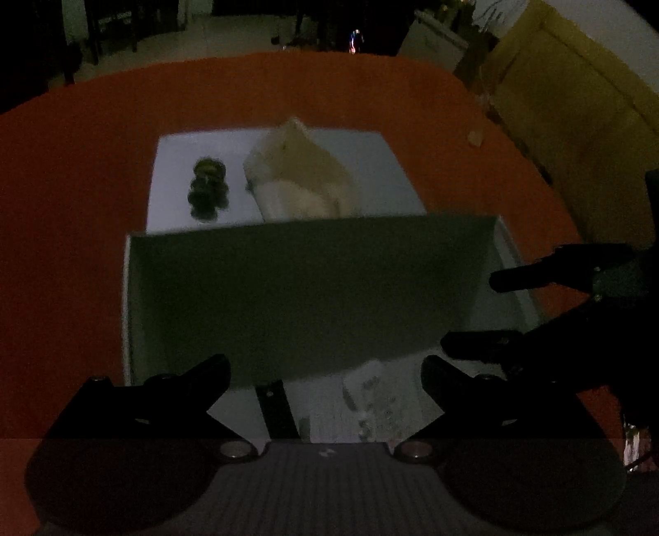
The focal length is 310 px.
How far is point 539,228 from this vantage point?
0.542 m

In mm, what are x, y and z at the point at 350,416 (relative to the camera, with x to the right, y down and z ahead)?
(21, 102, 239)

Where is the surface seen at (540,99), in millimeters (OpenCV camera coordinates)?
(665, -592, 638)

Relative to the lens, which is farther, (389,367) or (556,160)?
(556,160)

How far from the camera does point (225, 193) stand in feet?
1.092

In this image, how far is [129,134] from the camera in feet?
1.297

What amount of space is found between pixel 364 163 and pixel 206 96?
1.135 feet

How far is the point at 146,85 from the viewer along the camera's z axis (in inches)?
18.33

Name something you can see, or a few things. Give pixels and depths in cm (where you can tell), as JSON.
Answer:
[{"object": "crumpled pale bag", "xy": [300, 177], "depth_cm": 31.2}, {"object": "white sheet", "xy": [172, 173], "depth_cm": 33.4}, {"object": "yellow sofa", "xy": [568, 115]}, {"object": "white open box", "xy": [127, 297], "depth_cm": 16.2}, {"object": "white remote", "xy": [370, 400], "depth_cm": 27.7}]

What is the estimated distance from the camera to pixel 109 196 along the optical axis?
339mm

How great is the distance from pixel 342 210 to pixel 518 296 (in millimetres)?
201

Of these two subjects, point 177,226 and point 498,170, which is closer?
point 177,226

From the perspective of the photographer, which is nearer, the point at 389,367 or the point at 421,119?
the point at 389,367

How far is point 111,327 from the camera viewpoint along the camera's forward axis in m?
0.276

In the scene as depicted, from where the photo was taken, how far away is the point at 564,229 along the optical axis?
58.3cm

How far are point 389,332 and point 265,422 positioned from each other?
0.167 metres

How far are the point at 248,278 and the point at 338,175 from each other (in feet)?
0.442

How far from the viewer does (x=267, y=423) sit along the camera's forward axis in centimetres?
25.7
